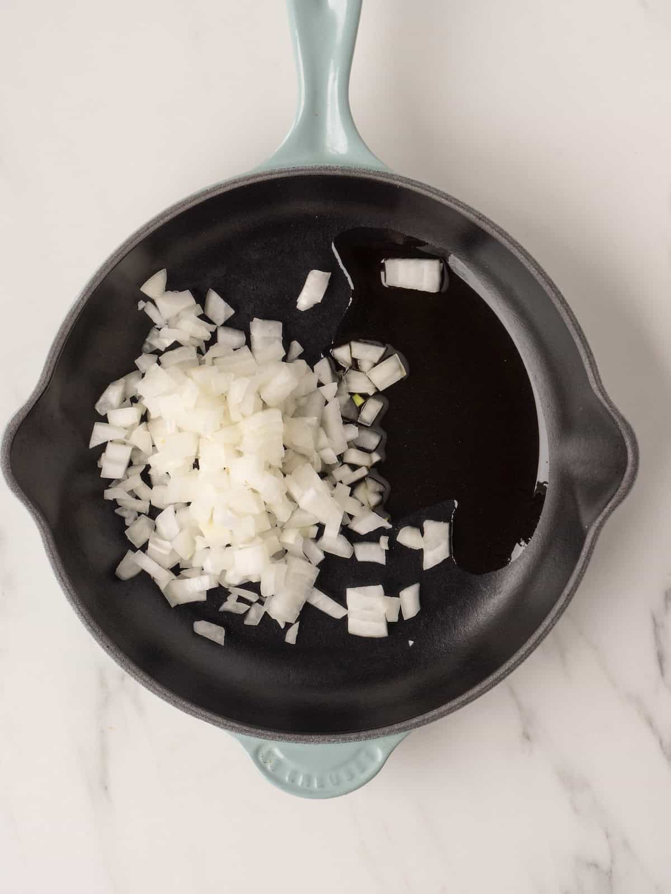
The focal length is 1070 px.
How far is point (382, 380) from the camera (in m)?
0.43
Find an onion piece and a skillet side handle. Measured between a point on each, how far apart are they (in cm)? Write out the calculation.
Onion piece: pixel (414, 274), depth ~ 43.8 cm
Skillet side handle: pixel (320, 764), depth ~ 42.9 cm
Difference in the image plane ~ 20.3 cm
Depth difference = 43.8 - 42.9 = 0.9 cm
Straight-line distance = sqrt(difference in the image plane**2 + depth difference**2) = sqrt(20.3**2 + 0.9**2) = 20.3 cm
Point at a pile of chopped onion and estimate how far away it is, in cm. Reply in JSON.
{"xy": [251, 466], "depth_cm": 41.3}
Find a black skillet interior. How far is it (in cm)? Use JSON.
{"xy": [421, 466], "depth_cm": 43.9}
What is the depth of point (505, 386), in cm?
44.3
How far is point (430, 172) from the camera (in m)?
0.45
